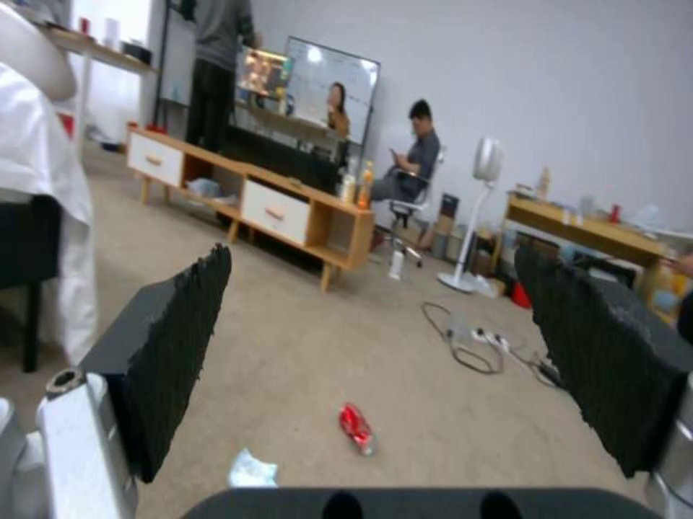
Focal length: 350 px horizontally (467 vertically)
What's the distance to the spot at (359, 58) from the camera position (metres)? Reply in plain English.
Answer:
Somewhere near 4.80 m.
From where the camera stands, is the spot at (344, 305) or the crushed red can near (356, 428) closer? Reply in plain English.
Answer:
The crushed red can near (356, 428), it seems.
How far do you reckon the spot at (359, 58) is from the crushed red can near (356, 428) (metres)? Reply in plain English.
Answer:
It comes to 4.52 m.
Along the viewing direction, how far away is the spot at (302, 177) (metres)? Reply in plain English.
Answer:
Its depth is about 2.24 m.
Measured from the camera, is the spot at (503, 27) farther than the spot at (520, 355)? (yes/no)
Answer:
Yes.
